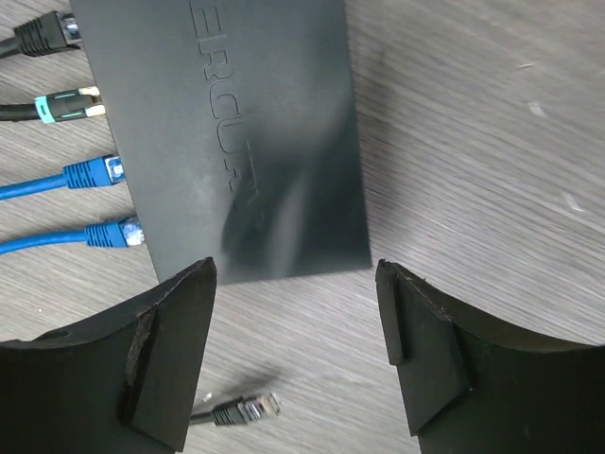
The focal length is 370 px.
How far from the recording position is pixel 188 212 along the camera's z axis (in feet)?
0.525

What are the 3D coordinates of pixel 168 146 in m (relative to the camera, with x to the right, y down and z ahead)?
(-0.055, -0.033, 0.150)

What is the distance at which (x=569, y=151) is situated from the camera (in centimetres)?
16.5

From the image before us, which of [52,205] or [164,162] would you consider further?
[52,205]

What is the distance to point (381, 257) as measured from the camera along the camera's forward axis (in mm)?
189

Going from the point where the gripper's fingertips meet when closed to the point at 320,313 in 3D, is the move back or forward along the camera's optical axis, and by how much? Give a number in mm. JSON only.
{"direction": "forward", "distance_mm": 53}

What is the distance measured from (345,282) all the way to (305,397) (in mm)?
82

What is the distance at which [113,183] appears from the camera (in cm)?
16.9

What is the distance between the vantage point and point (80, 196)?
0.620 ft

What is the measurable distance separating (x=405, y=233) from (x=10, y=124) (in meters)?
0.200

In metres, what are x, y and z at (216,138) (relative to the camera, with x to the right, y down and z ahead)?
(-0.035, -0.035, 0.148)

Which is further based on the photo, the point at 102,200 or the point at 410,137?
the point at 102,200

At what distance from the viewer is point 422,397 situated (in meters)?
0.103

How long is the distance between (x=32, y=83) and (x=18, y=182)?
0.051 meters

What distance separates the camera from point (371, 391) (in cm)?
21.8

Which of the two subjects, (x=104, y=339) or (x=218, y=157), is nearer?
(x=104, y=339)

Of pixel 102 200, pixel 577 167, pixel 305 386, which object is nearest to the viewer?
pixel 577 167

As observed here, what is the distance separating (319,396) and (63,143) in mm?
196

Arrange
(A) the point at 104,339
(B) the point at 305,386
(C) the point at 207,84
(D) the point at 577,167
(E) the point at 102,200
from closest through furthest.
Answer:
(A) the point at 104,339, (C) the point at 207,84, (D) the point at 577,167, (E) the point at 102,200, (B) the point at 305,386

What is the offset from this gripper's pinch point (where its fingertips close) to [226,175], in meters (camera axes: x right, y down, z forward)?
(-0.029, -0.039, 0.004)

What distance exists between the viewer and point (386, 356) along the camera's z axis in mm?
209

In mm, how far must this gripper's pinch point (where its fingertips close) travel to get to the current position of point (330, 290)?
53

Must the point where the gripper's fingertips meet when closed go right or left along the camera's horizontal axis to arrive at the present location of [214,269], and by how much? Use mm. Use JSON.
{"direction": "left", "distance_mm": 33}

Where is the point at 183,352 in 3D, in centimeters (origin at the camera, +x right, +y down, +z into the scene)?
(-3.6, 3.8, 11.1)

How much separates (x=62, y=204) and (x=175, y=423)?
0.463 feet

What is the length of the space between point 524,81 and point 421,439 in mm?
146

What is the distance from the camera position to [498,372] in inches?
2.45
